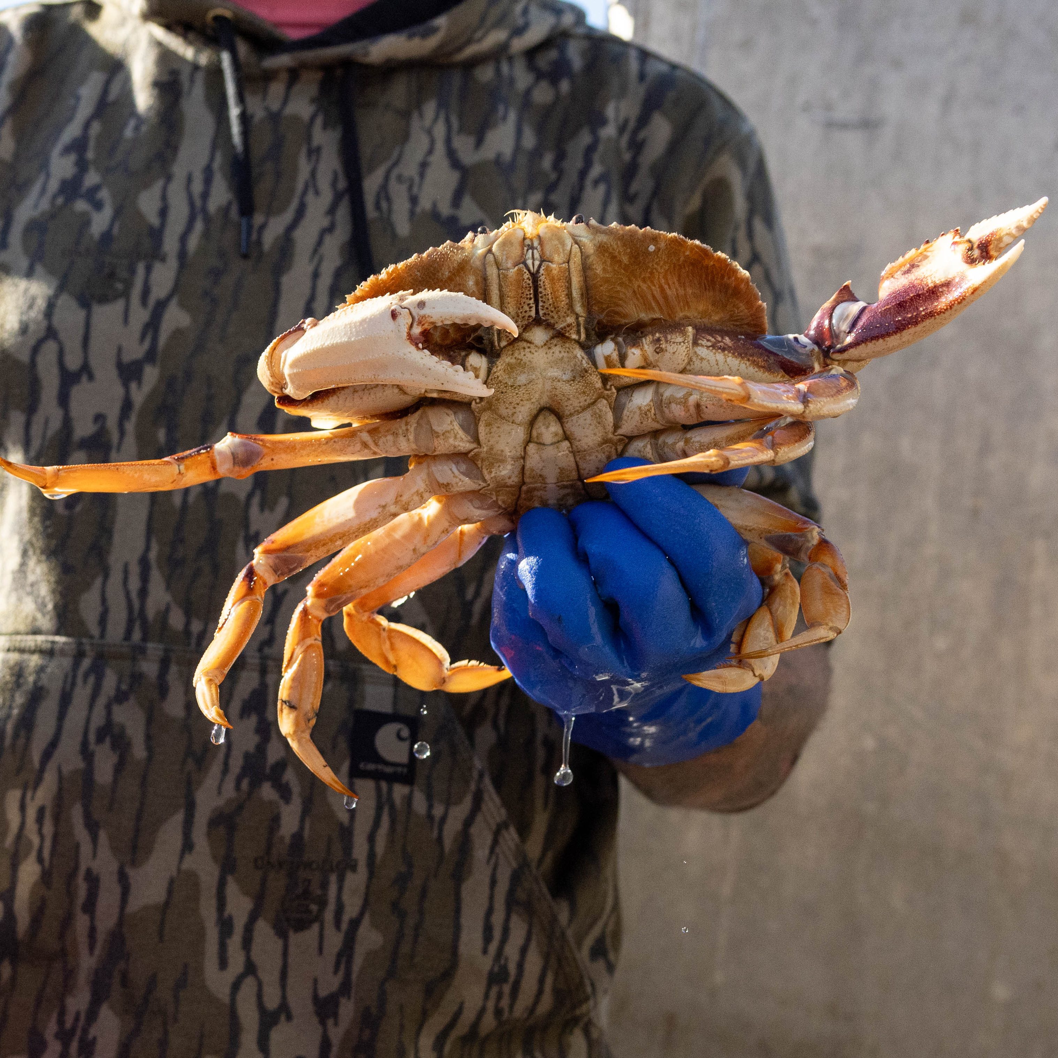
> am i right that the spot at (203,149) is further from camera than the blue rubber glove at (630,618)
yes
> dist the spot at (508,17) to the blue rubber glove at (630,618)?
36.5 cm
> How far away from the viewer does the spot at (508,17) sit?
81.9 cm
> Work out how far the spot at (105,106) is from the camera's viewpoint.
80.6 cm
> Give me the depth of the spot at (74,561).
74.0 cm
